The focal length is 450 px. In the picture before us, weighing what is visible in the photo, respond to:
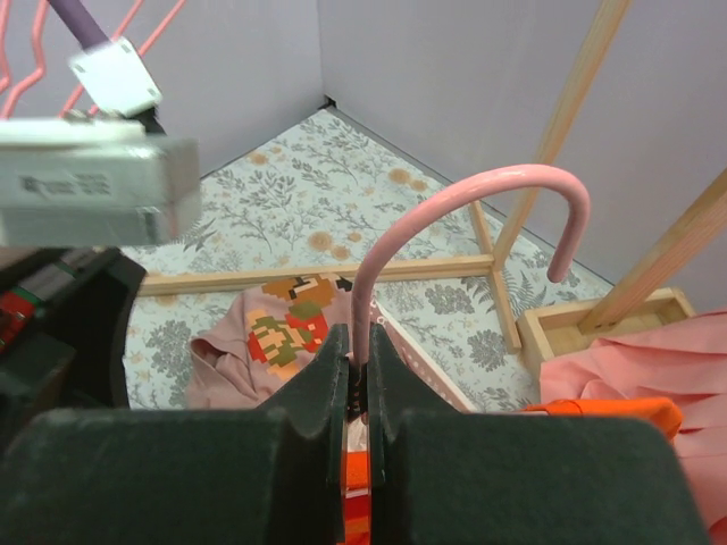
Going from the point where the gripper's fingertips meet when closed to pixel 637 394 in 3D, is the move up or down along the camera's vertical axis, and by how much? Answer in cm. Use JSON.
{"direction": "down", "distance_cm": 11.5}

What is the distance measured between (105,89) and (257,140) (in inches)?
30.95

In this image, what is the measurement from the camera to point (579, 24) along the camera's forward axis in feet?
1.724

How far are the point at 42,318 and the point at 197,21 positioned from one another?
26.44 inches

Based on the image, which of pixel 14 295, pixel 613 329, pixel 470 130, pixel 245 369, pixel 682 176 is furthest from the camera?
pixel 470 130

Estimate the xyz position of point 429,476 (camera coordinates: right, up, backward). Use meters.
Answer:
(0.005, -0.014, -0.032)

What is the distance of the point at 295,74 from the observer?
33.46 inches

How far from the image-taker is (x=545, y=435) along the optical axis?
3.3 cm

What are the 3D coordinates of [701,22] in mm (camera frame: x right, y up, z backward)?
(341, 258, -447)

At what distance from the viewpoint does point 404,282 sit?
2.207ft

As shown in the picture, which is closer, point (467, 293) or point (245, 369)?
point (245, 369)

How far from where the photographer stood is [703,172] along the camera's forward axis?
523mm

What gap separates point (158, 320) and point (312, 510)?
63.1 centimetres

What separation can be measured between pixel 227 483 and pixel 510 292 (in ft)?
2.233

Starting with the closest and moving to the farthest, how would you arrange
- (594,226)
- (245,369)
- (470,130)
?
(245,369), (594,226), (470,130)

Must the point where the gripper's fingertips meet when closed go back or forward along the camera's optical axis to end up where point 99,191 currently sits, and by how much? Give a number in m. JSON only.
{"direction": "back", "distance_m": 0.048}

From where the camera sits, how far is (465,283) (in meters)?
0.676

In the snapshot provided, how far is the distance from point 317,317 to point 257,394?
0.371 feet

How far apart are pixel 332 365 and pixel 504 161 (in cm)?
68.9

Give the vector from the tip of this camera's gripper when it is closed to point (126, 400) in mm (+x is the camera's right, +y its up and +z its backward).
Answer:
(-99, -33, -38)

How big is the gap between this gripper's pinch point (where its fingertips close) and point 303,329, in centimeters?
36.8

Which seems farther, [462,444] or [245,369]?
[245,369]

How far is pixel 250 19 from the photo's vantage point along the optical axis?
709 mm

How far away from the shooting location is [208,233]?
2.339 feet

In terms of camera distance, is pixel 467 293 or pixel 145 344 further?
pixel 467 293

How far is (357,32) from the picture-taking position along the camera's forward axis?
0.771 m

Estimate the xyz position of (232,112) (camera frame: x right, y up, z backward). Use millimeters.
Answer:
(-237, 296, -799)
